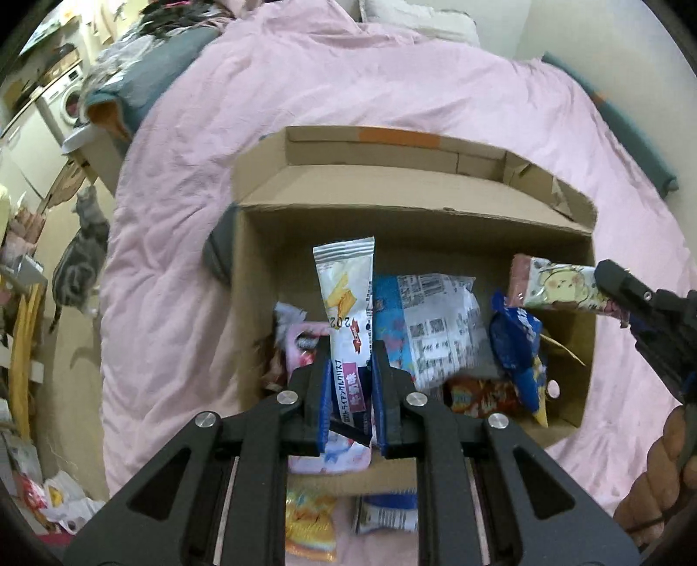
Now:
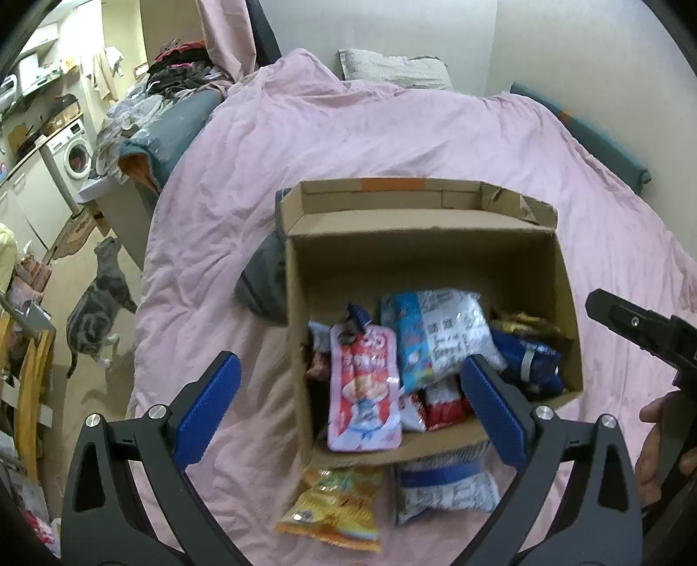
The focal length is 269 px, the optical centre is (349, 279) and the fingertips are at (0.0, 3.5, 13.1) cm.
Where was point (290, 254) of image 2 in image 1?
[242, 228]
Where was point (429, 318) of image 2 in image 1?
[412, 316]
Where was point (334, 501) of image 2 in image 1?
[289, 515]
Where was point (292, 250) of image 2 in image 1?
[244, 224]
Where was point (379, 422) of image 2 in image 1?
[345, 444]
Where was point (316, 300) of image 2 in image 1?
[290, 274]
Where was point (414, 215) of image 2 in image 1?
[423, 181]
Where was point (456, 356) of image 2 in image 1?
[446, 369]
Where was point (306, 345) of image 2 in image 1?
[266, 340]
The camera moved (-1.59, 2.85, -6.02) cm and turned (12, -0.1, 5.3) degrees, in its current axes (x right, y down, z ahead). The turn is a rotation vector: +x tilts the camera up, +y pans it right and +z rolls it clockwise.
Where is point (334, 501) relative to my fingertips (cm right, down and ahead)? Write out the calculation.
In image 1: (289, 515)
Lens distortion: too large to triangulate
Estimated depth ~ 16.3 cm
Right of the camera ~ -1.3 cm
Down from the camera ~ 18.0 cm
From the fingertips = (right, down, depth) - fingertips = (-1.3, 18.0, 16.3) - (0.0, 3.5, 13.1) = (-1.3, 14.5, 3.2) cm
If I closed now, would that point be between the fingertips? no
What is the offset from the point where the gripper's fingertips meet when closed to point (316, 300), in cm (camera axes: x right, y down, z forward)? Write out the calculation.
In image 1: (290, 274)
Lens distortion: small
With the camera's turn undone = (290, 274) rotated by (-12, 0.1, -5.3) degrees = (292, 337)
Disparity in y = 337 - 300 = 37 px
Pixels from centre = 337 - 279 = 58 px
Depth = (focal length * move down - pixels from centre * move ahead) / disparity = (269 * 2.85 - 58 * (-6.02)) / 37 = (766.65 - (-349.16)) / 37 = 1115.81 / 37 = 30.2 cm
Right of the camera = (x - centre x) * depth / focal length = (316 - 349) * 30.2 / 269 = -3.7 cm
Down from the camera = (y - centre y) * depth / focal length = (300 - 279) * 30.2 / 269 = 2.4 cm
From the fingertips = (right, down, depth) - fingertips = (-3.7, 2.4, 30.2) - (0.0, 3.5, 13.1) = (-3.7, -1.1, 17.1) cm
If I closed now, would that point be between the fingertips? no
